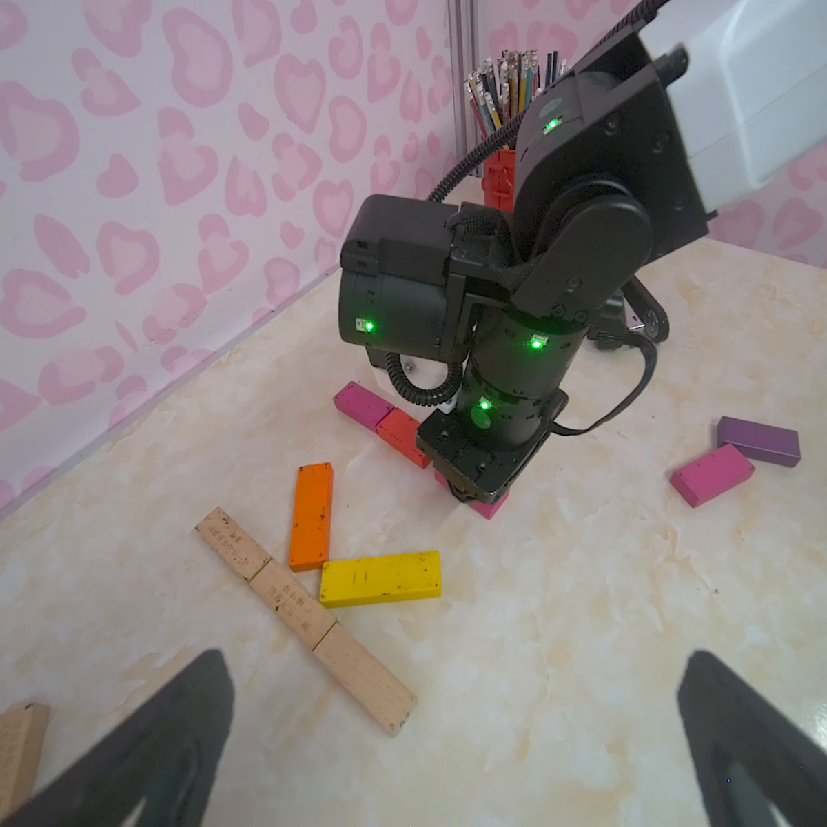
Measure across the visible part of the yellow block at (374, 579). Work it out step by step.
Actual size ≈ 9.1 cm
Edge pixels: (320, 585), (440, 574)
Size in the image = √((440 − 320)² + (585 − 574)²) = 121 px
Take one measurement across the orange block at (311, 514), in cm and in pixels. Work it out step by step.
Actual size ≈ 8.8 cm
Edge pixels: (308, 569), (315, 464)
Size in the image = √((315 − 308)² + (569 − 464)²) = 105 px
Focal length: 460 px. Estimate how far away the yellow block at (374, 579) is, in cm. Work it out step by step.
Distance = focal length × actual size ÷ size in the image = 460 × 9.1 ÷ 121 = 34.6 cm
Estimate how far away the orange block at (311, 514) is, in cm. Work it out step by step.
Distance = focal length × actual size ÷ size in the image = 460 × 8.8 ÷ 105 = 38.6 cm
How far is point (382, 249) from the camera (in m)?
0.20
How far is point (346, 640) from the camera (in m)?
0.32
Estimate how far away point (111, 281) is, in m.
0.46
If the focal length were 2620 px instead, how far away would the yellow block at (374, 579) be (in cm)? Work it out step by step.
Distance = focal length × actual size ÷ size in the image = 2620 × 9.1 ÷ 121 = 197.0 cm
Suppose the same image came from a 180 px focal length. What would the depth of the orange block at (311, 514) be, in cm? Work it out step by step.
Distance = focal length × actual size ÷ size in the image = 180 × 8.8 ÷ 105 = 15.1 cm
